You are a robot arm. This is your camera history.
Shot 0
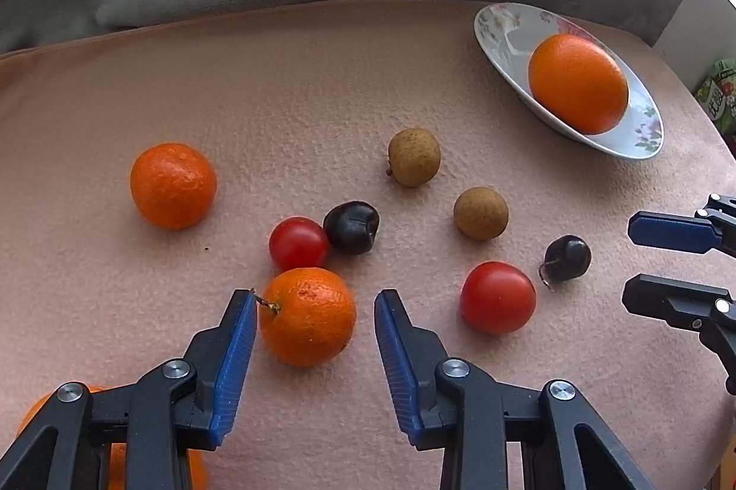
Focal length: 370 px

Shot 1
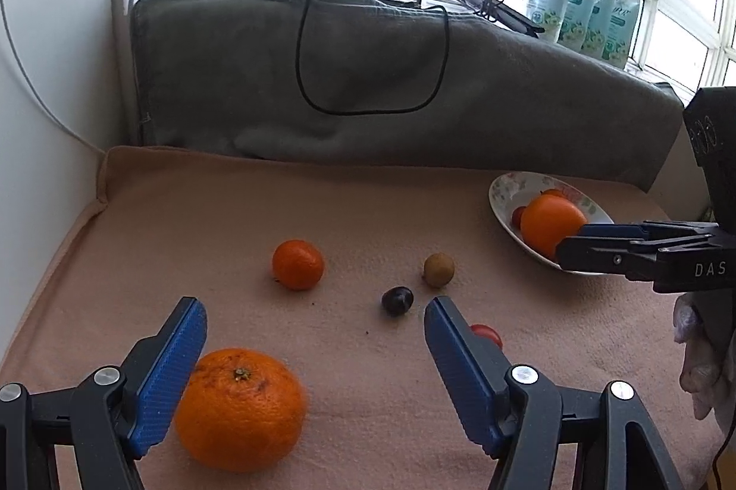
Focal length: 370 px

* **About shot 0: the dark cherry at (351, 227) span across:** 1.0 inches.
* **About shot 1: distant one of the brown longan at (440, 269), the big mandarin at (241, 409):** The brown longan.
